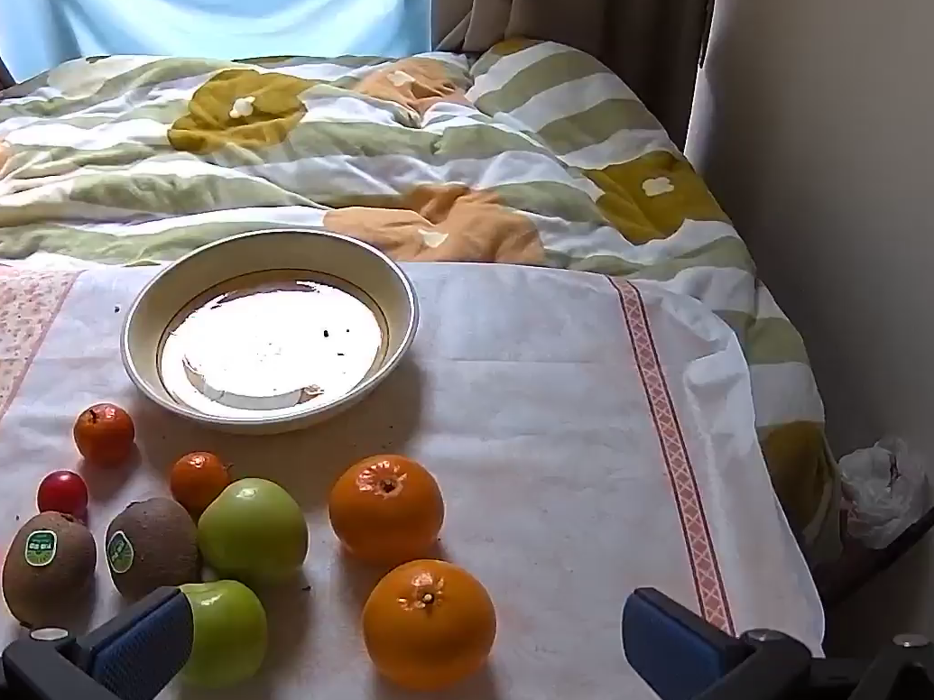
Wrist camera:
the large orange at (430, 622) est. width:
61 mm
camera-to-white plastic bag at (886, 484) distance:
710 mm
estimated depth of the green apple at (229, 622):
296 mm
